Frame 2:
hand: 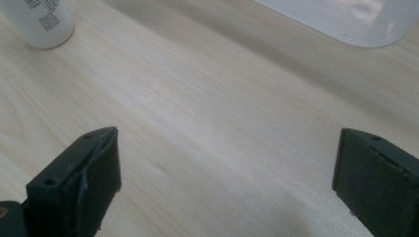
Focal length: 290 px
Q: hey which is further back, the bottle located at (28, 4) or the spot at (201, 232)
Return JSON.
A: {"value": "bottle located at (28, 4)"}
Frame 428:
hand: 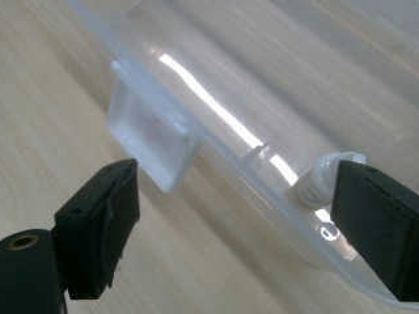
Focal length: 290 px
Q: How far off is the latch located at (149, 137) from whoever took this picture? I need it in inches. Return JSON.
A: {"value_in": 7.3}
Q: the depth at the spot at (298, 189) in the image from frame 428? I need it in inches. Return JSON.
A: {"value_in": 8.7}
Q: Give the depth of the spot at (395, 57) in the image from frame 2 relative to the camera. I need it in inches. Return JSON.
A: {"value_in": 6.4}
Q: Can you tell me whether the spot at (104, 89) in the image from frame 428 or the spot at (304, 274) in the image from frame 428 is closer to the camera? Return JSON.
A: {"value": "spot at (304, 274) in the image from frame 428"}
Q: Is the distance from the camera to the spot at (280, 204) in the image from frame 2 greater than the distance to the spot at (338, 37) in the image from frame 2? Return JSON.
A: {"value": false}
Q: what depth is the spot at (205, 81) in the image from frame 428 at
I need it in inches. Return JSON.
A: {"value_in": 10.1}
